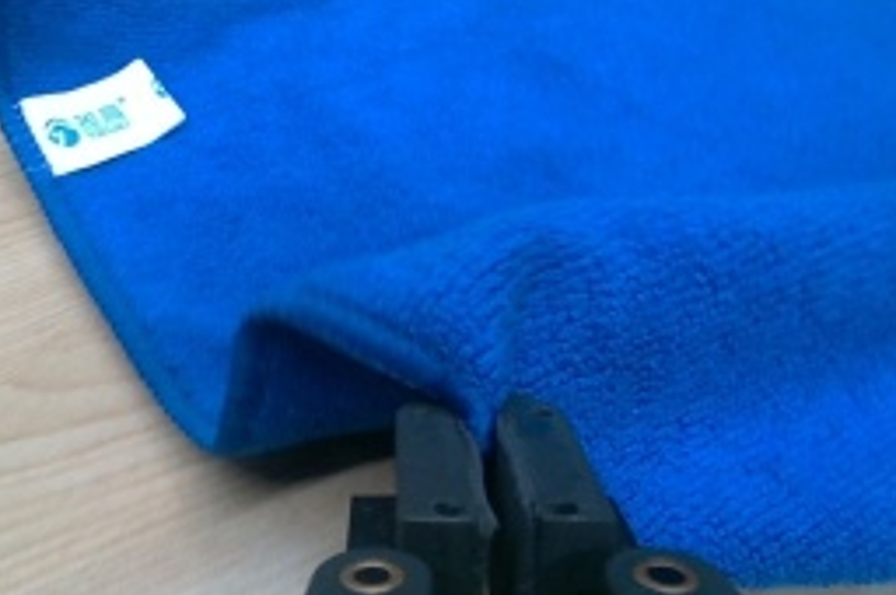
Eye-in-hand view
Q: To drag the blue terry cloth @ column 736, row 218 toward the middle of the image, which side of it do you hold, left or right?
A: Left
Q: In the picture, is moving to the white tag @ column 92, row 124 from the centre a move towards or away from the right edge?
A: Away from
